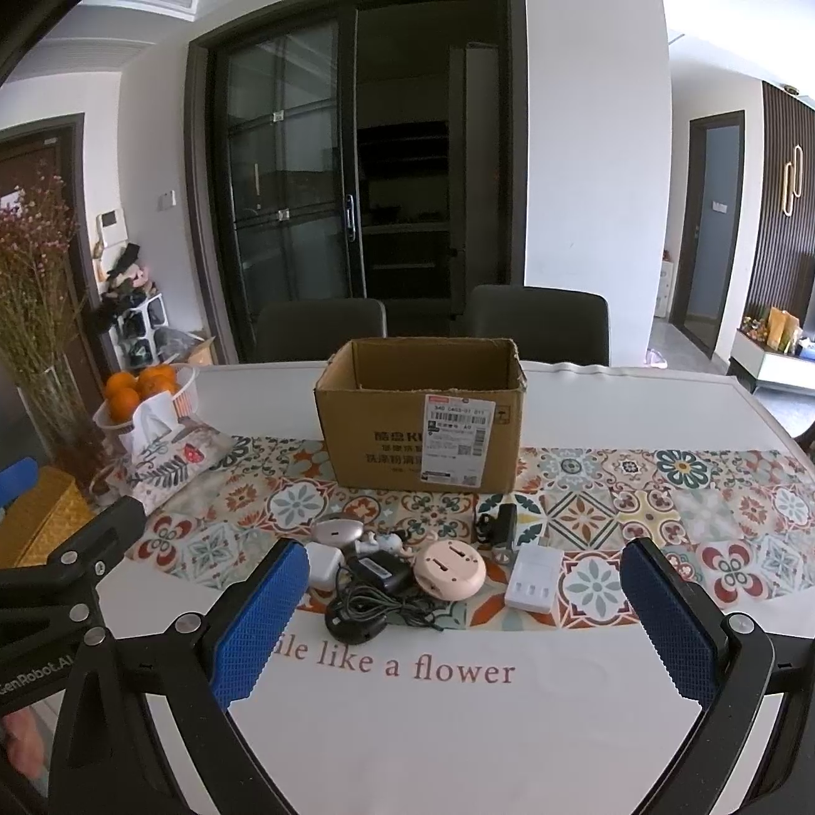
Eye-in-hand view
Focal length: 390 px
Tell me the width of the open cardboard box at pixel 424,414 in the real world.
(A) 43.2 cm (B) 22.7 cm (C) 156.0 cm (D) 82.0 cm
B
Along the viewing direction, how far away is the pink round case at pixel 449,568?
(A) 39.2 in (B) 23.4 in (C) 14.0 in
C
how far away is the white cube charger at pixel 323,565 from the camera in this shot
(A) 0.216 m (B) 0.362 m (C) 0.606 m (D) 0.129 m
B
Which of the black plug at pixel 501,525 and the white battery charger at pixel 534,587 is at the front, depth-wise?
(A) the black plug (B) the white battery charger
B
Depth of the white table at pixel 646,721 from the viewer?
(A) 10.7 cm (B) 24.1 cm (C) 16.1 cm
B
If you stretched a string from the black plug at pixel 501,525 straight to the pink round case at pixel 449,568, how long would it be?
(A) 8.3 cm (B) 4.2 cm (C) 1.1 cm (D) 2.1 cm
A
